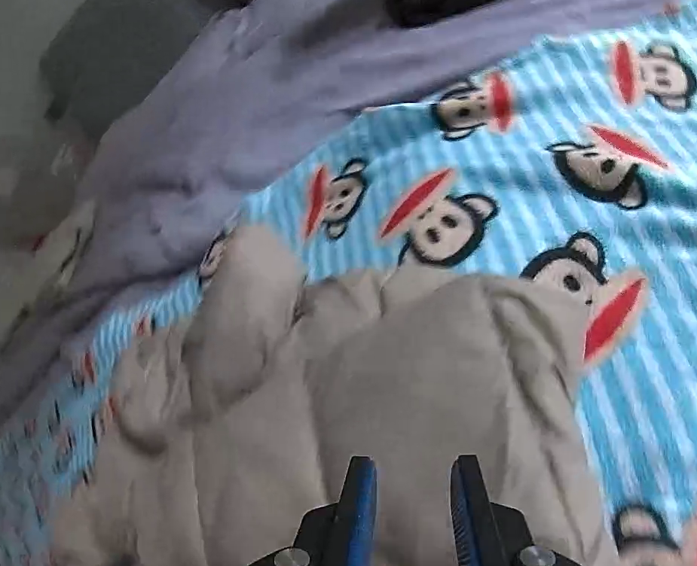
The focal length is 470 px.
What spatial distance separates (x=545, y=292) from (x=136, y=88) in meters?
1.67

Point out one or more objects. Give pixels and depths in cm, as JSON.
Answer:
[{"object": "jacket", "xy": [422, 384], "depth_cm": 19.5}]

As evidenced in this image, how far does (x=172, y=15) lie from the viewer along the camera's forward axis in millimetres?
1260

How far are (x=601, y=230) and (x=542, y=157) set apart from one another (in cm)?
7.0

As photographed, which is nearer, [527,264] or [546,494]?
[546,494]

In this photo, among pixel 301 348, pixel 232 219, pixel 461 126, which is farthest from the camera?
pixel 232 219

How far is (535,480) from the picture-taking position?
0.506 ft

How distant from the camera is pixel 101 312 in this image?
0.67 metres

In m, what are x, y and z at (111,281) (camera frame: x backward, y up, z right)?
(-0.651, 0.015, -0.364)

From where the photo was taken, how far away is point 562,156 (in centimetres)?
27.7

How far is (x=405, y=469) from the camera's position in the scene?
180 mm

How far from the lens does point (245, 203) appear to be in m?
0.47

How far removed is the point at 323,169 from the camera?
1.375 feet

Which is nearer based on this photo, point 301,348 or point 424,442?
point 424,442

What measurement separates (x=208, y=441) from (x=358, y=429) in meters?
0.12

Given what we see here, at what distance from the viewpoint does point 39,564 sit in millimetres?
465

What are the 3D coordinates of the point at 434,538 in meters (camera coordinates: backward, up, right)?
(-0.160, -0.099, 0.032)

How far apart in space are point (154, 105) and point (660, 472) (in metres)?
1.40
